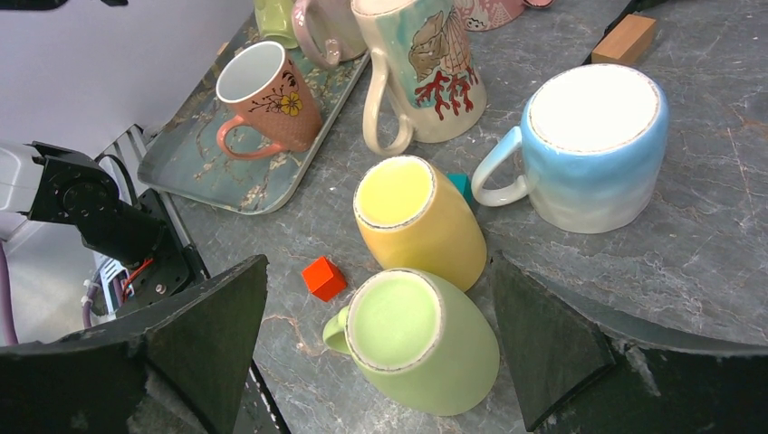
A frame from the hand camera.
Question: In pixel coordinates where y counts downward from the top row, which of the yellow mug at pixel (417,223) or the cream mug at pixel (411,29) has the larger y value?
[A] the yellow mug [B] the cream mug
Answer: A

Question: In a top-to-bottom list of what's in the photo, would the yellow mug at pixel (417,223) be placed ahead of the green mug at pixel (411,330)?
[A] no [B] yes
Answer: B

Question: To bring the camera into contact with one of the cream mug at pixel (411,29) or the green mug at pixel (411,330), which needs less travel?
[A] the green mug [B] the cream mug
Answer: A

